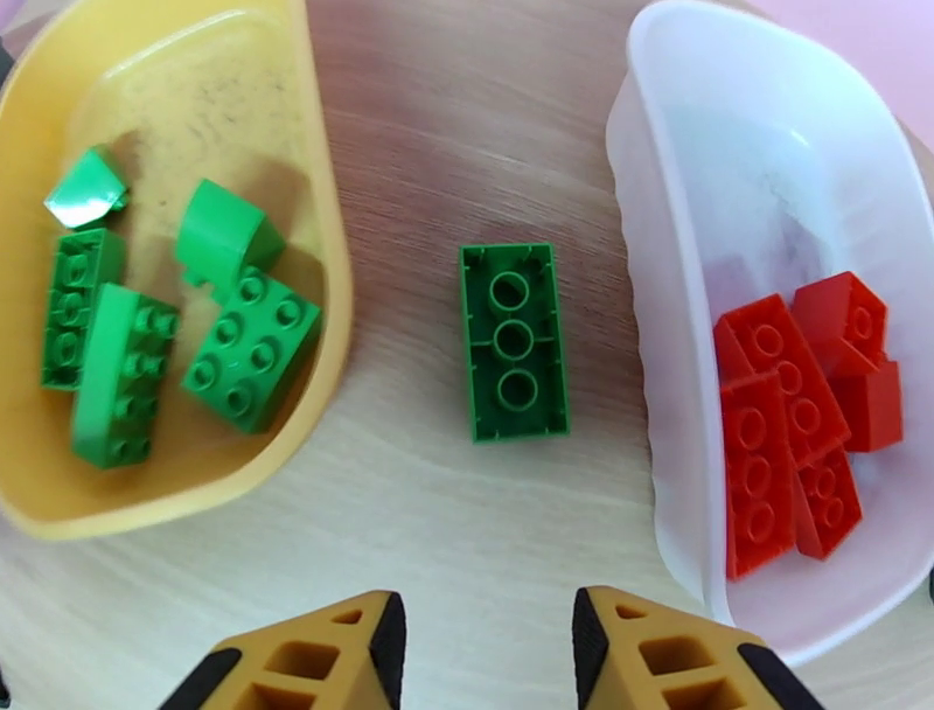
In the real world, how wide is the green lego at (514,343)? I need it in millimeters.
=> 31 millimeters.
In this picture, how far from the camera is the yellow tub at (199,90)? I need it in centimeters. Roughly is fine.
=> 17 centimeters.
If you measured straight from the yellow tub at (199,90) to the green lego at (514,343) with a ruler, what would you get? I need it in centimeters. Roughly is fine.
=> 19 centimeters.
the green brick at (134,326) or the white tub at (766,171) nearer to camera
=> The green brick.
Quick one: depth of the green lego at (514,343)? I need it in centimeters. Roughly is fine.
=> 16 centimeters.
